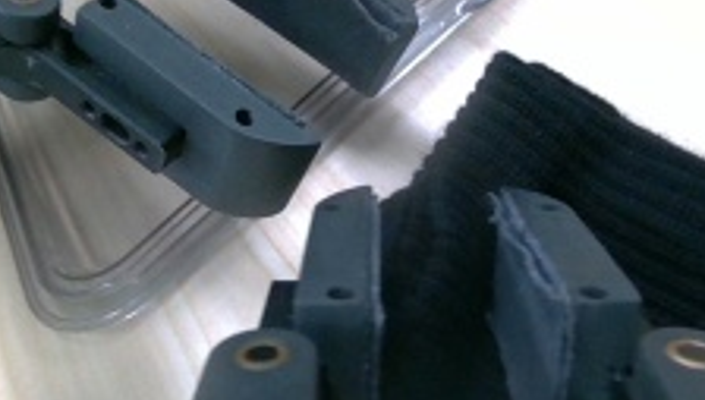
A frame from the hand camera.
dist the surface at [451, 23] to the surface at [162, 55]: 8 cm
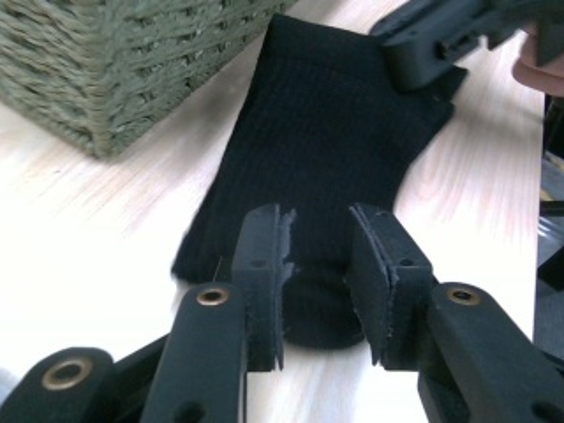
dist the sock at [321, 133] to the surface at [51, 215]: 12 cm
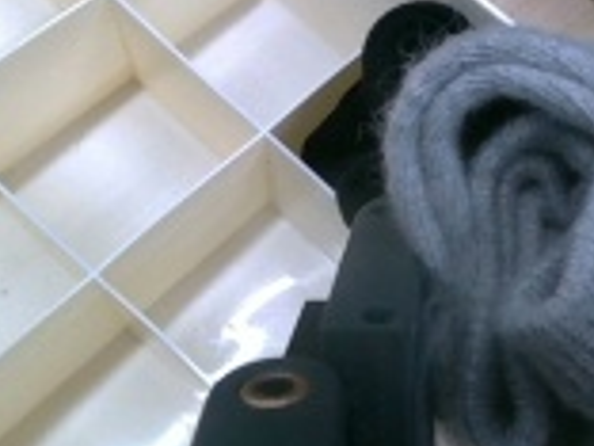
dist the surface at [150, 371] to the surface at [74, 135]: 8 cm
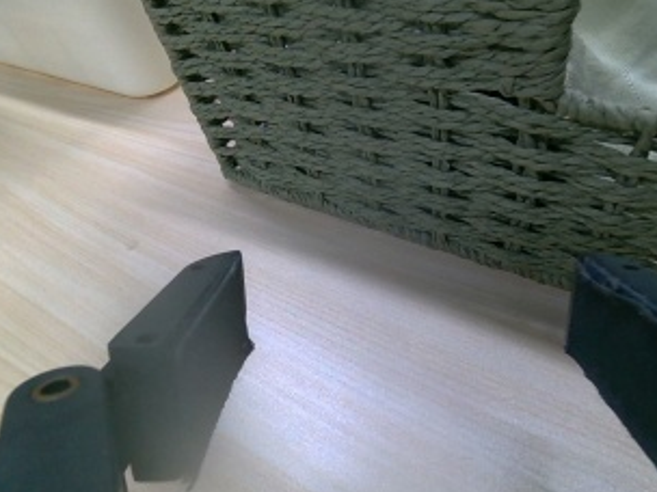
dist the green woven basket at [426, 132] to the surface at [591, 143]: 5 cm
